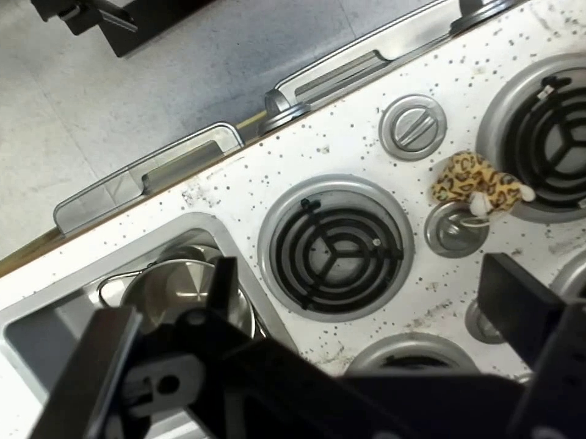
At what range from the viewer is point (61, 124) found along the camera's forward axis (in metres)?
0.941

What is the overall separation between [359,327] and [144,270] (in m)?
0.203

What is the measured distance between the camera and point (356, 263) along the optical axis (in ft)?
1.286

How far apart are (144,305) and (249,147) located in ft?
0.596

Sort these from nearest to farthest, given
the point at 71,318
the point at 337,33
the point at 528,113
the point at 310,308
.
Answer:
the point at 528,113 → the point at 310,308 → the point at 71,318 → the point at 337,33

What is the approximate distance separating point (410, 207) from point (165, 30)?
27.42 inches

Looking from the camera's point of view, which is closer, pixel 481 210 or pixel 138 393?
pixel 138 393

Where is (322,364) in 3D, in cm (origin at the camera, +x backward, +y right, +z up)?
(-42.6, 2.8, -13.8)

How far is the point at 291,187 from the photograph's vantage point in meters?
0.383

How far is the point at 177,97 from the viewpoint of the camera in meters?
0.925

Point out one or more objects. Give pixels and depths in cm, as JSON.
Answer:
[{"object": "pot", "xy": [168, 289], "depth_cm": 41.6}, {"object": "burner", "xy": [574, 143], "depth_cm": 35.7}, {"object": "doll", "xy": [461, 177], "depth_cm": 35.5}, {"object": "sink", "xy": [41, 331], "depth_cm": 44.3}, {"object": "knob", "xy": [446, 237], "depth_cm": 38.5}]

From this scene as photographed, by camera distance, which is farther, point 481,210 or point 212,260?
point 212,260

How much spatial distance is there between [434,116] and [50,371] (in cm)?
43.2

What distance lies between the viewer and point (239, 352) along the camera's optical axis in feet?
0.348

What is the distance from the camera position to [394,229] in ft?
1.263

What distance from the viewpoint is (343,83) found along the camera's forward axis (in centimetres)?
45.0

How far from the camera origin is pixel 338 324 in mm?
415

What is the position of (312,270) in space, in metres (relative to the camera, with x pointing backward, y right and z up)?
(-0.392, 0.017, -0.045)
